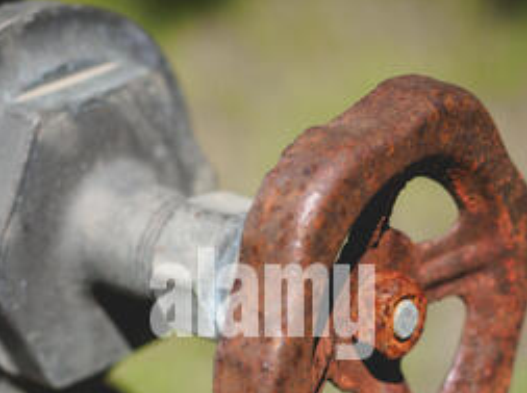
(1) pixel [59, 333] or pixel [286, 367] nearer to camera
Solution: Pixel [286, 367] is closest.
(2) What's the camera's distance to the hexagonal nut, in cm?
Solution: Around 24.1 cm.
(3) distance camera pixel [5, 94]
Give it in cm.
Solution: It's 24.0 cm away.
(4) How far from the camera would you say pixel [453, 100] is, in cm?
Solution: 21.8 cm or so.
